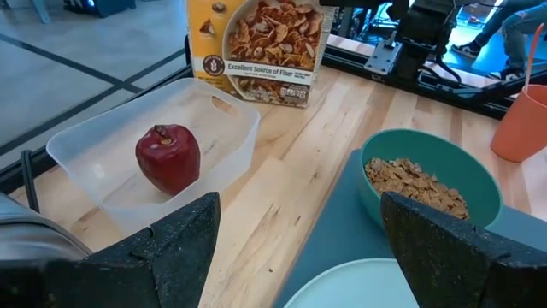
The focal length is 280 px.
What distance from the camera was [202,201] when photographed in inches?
3.76

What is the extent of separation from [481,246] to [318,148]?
0.364 m

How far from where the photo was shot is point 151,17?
9.151ft

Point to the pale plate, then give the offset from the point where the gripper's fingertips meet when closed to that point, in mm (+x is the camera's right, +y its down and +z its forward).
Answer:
(359, 287), offset (70, 106, 155)

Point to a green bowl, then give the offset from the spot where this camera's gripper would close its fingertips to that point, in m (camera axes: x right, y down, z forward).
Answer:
(474, 174), offset (0.222, 0.002, 0.211)

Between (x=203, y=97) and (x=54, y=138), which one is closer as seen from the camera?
(x=54, y=138)

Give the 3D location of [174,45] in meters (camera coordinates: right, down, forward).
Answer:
(-0.873, -0.953, 2.368)

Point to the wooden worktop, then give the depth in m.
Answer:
(298, 162), 0.398 m

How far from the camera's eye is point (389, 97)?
55.3 centimetres

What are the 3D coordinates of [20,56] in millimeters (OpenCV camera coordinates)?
(-1876, -730, 2009)

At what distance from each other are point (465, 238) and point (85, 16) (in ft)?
11.373

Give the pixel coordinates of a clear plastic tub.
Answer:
[77, 140]

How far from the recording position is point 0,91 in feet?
5.582

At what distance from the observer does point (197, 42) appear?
0.457 meters

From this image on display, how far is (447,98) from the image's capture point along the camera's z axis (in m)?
0.547

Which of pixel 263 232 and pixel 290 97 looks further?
pixel 290 97

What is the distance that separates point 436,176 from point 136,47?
2.532 meters

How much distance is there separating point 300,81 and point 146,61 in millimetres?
2061

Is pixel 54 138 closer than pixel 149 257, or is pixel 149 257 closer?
pixel 149 257

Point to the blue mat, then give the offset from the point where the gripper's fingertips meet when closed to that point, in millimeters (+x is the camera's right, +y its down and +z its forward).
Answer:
[337, 227], offset (61, 63, 215)

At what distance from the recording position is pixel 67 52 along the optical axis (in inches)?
83.05

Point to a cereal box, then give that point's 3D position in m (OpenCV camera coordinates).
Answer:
(255, 47), at (-0.032, -0.174, 0.441)

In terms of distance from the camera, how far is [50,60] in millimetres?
2017
